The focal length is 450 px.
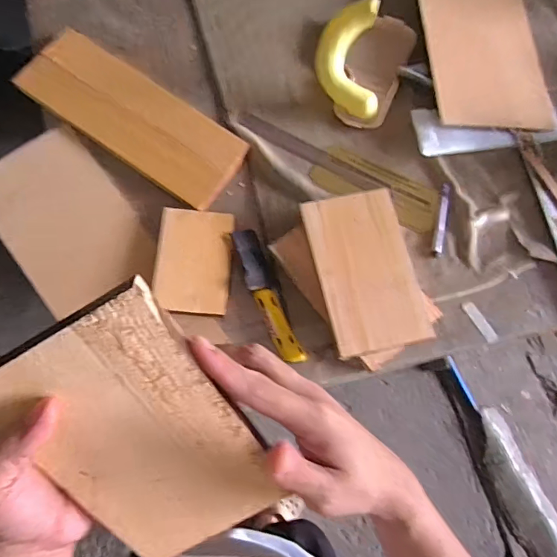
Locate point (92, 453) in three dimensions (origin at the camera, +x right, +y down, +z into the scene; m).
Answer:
(-0.110, 0.104, 0.260)

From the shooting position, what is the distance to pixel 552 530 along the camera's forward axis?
4.297 ft

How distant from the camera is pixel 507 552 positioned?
1291 millimetres

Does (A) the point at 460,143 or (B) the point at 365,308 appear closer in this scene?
(B) the point at 365,308

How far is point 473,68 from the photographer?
0.817m

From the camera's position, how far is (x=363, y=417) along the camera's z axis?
141.5 cm

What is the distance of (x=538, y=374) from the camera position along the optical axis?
1469mm

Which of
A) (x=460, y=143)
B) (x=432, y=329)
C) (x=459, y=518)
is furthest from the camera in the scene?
(x=459, y=518)

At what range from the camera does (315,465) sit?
0.849 ft

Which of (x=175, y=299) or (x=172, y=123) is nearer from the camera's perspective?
(x=175, y=299)

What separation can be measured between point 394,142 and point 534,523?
1.219m

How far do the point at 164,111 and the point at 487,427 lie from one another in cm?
126.5

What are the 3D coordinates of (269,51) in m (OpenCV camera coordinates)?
(-0.016, -0.415, 0.867)

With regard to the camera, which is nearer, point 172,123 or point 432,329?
point 432,329

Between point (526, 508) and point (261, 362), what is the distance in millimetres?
1418

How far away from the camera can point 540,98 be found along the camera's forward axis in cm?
83.5

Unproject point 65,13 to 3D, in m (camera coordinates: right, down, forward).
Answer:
(-0.409, -0.506, 0.901)

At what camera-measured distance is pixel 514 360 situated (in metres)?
1.453

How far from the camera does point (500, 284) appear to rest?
73.9cm

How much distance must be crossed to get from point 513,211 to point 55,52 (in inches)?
32.58

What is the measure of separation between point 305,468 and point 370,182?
0.627 metres

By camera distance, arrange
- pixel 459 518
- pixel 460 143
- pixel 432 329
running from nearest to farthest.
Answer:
pixel 432 329 < pixel 460 143 < pixel 459 518

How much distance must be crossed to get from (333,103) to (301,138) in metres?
0.084
